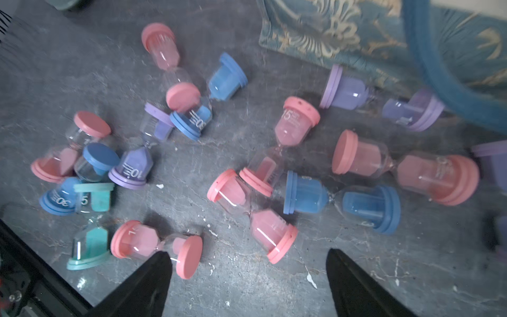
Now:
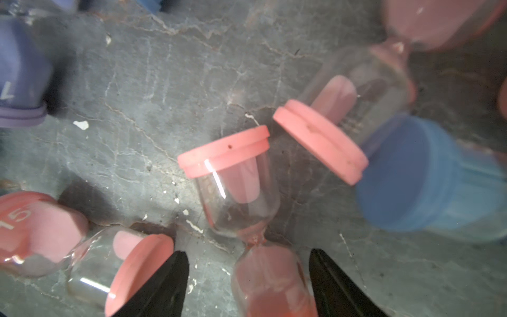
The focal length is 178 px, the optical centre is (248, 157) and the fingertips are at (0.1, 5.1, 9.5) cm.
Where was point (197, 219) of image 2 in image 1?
[214, 228]
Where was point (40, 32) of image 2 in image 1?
[151, 149]
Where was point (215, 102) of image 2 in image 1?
[221, 170]
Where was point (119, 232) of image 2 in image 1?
[176, 237]
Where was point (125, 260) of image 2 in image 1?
[182, 245]
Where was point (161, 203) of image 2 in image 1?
[196, 222]
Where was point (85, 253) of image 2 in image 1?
[163, 246]
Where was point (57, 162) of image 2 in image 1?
[145, 206]
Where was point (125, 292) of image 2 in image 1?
[183, 260]
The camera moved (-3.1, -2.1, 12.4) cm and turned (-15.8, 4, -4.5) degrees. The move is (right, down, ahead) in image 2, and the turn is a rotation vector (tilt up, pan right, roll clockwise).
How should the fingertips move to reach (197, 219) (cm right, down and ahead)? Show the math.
Match in image 1: (214, 228)
Lens distortion: small
Without the rotation = (214, 228) rotated by (15.8, -4, 4.5) degrees = (200, 173)
Shift in y = 173 - 219 = -46 px
Pixels from centre = 173 - 157 = 16 px
Depth = (focal length * move down - pixels from centre * move ahead) / shift = (178 * (-2.1) - 16 * 12.4) / (-46) = (-373.8 - 198.4) / (-46) = -572.2 / (-46) = 12.4 cm
Right of the camera ≈ -3.6 cm
Down from the camera ≈ 4.0 cm
From the fingertips = (right, down, depth) - fingertips = (-3.6, 4.0, 12.4) - (0.1, 5.1, 9.5) = (-3.7, -1.1, 2.9) cm
Would closing now pinch that exact spot? no
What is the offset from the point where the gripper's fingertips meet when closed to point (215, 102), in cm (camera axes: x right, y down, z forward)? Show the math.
Match in image 1: (221, 170)
Lens distortion: small, but non-square pixels can throw off triangulation
Estimated depth ≈ 10.3 cm
Right of the camera ≈ -1.9 cm
Down from the camera ≈ -3.0 cm
From the fingertips = (right, down, depth) - fingertips = (-1.9, -3.0, 10.3) - (0.1, 5.1, 9.5) = (-2.0, -8.1, 0.8) cm
Would closing now pinch that exact spot? no
